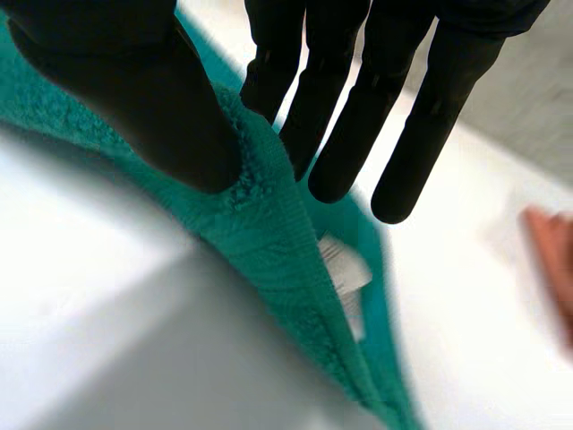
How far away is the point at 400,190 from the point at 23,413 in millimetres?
142

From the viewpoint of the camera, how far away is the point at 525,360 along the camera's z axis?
0.673ft

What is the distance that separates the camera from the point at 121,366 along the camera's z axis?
0.13 m

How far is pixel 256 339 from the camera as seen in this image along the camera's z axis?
15.3 centimetres

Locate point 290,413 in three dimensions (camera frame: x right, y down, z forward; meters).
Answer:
(0.003, 0.078, 0.135)

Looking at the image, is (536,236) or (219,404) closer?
(219,404)

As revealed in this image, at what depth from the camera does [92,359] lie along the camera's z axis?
0.13 m

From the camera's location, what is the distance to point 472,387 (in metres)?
0.18

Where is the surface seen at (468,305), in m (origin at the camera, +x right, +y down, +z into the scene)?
(0.118, 0.059, 0.224)

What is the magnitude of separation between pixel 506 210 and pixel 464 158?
110 mm

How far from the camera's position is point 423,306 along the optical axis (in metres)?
0.21

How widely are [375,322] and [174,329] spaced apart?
0.10 metres

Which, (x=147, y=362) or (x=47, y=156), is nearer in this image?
(x=147, y=362)

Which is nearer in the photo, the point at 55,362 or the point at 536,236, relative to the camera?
the point at 55,362

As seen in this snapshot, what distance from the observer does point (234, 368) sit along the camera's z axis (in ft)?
0.46

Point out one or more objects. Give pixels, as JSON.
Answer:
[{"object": "white label", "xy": [345, 264]}]

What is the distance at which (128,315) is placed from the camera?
0.14m

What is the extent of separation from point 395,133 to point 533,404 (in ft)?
1.01
